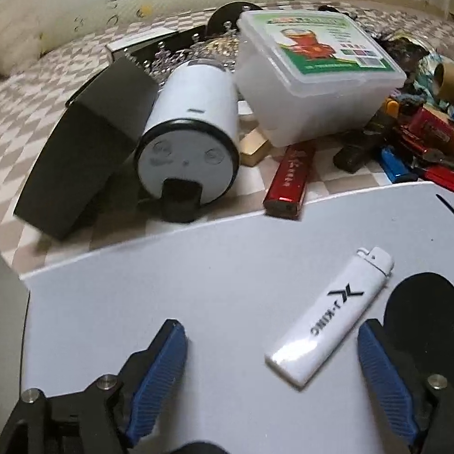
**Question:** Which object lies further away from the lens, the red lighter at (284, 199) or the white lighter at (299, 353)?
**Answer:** The red lighter

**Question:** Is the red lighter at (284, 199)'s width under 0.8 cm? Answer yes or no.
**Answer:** No

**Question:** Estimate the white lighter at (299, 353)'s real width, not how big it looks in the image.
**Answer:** About 2.1 cm

